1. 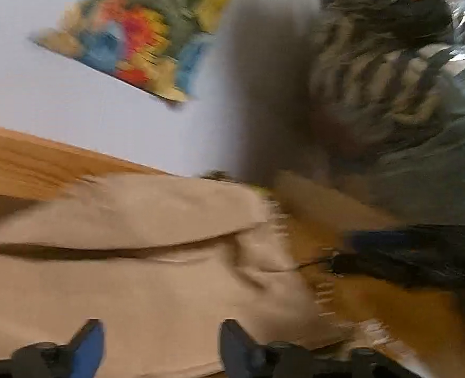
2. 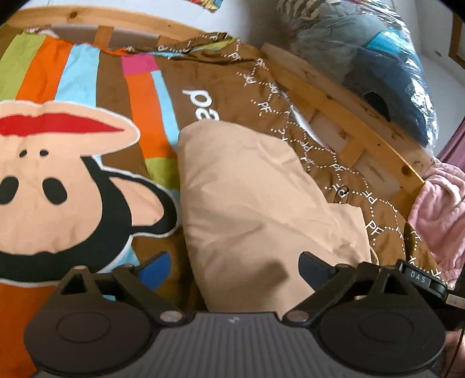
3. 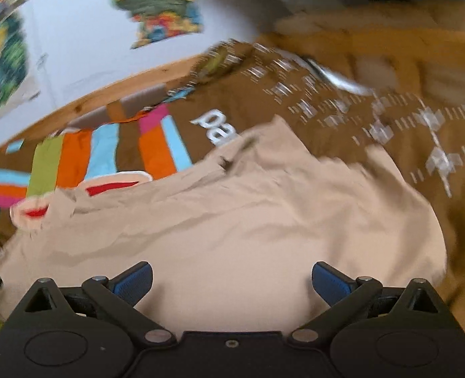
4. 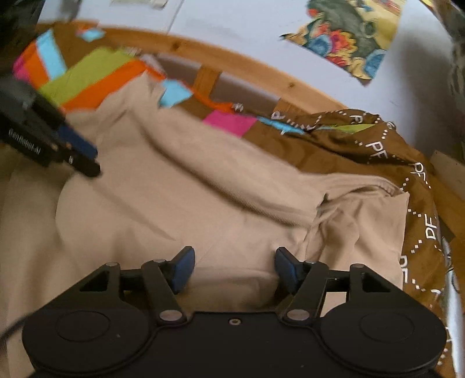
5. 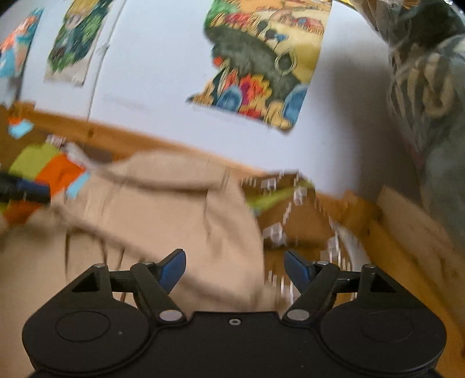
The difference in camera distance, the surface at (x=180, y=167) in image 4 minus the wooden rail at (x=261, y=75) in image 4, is -0.189 m.
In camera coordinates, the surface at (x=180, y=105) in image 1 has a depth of 0.517 m.
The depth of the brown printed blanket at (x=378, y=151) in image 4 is 0.266 m.
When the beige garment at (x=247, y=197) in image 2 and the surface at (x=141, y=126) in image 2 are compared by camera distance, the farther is the surface at (x=141, y=126) in image 2.
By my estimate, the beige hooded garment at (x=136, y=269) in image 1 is 0.254 m from the camera.
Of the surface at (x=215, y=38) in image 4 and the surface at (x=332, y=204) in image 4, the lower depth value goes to the surface at (x=332, y=204) in image 4.
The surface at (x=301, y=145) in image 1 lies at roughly 0.746 m from the camera.
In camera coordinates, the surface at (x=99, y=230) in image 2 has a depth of 0.184 m.
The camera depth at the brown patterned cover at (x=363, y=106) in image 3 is 0.339 m.
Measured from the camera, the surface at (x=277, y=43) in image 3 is 0.690 m away.
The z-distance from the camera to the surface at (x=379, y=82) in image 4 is 0.373 m.
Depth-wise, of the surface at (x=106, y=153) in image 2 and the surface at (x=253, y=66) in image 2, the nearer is the surface at (x=106, y=153) in image 2.
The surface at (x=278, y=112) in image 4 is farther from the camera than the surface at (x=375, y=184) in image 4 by 0.192 m.
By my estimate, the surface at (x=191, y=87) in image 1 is 0.521 m from the camera.
